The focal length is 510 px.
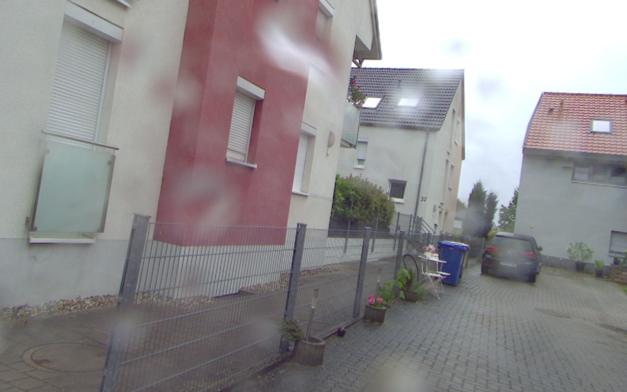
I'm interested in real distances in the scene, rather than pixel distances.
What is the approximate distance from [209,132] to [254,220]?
204 centimetres

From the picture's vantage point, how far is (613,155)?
85.1ft

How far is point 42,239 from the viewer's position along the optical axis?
554 centimetres

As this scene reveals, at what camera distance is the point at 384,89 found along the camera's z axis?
29.6 meters

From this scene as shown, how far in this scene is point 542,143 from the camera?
27.8 meters

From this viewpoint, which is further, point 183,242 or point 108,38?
point 183,242

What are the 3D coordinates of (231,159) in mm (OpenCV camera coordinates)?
(-1279, -536, 7811)

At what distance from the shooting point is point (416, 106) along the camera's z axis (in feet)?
101

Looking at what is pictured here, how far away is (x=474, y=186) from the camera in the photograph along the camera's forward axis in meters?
36.6

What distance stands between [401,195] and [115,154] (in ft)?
77.0

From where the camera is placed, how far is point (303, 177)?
12.1m

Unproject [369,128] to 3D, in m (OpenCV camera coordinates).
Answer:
(2.84, -3.34, 26.63)

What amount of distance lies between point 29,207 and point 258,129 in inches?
162

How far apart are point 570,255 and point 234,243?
23613mm

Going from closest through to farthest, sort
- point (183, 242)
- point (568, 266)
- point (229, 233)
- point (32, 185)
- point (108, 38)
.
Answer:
point (32, 185), point (108, 38), point (183, 242), point (229, 233), point (568, 266)

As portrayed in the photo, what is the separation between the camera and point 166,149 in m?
7.19

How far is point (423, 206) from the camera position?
25339 millimetres

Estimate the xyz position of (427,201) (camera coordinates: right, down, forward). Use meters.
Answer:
(5.44, 0.25, 25.27)

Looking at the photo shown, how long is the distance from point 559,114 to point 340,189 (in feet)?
68.0

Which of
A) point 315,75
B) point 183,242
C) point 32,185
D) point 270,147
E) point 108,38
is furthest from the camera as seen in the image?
point 315,75

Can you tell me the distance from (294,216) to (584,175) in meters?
21.5

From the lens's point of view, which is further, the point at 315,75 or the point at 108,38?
the point at 315,75
